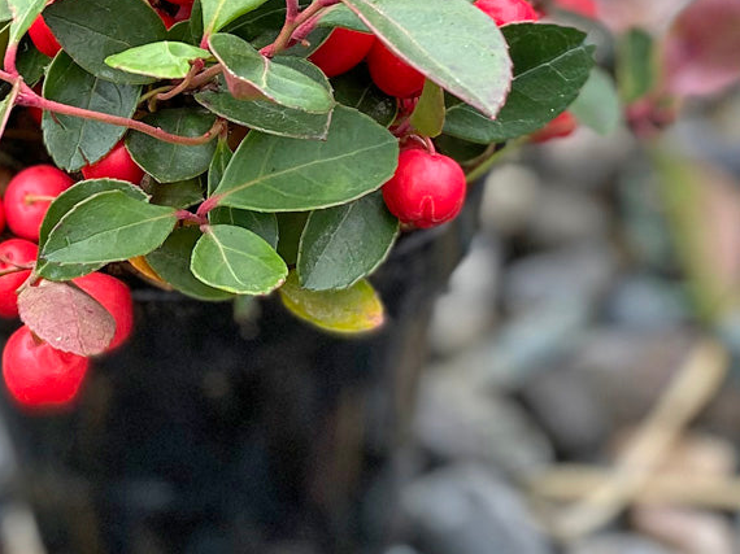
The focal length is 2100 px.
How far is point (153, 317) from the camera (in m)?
0.40
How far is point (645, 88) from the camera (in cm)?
45.1
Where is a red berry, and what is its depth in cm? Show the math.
Position in the image: (40, 371)
Opposite edges: (4, 350), (77, 393)
Size in the image = √((77 - 4)² + (393 - 350)²) = 85 px
True size ≈ 1.4 cm
Depth = focal length × true size / size in the image = 2100 × 1.4 / 85 = 34.6 cm
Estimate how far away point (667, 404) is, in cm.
57.0
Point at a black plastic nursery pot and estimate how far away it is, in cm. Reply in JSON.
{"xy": [227, 465], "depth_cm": 44.1}
